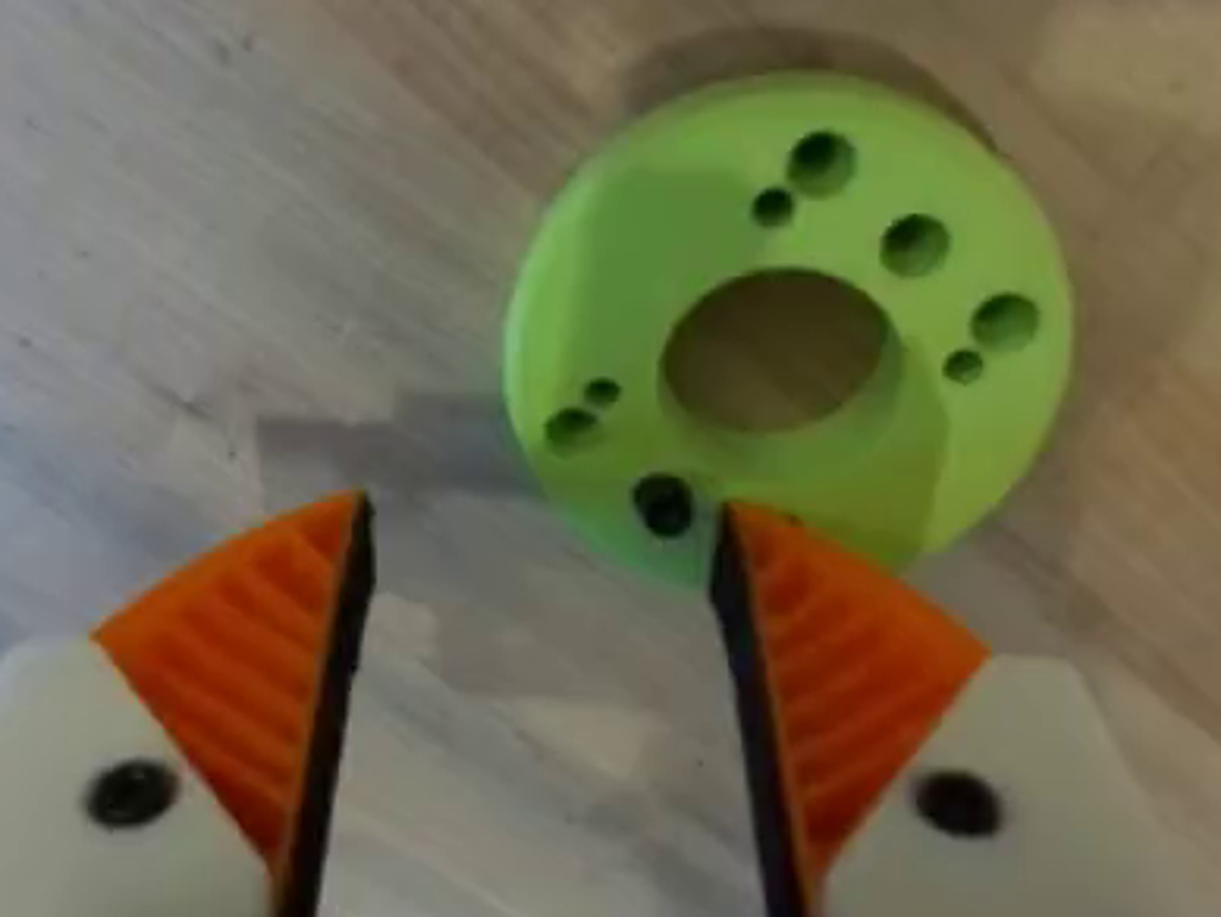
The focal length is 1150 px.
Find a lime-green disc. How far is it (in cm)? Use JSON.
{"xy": [761, 180], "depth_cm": 18.4}
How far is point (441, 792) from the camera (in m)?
0.263
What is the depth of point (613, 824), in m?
0.264
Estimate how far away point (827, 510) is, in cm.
20.4
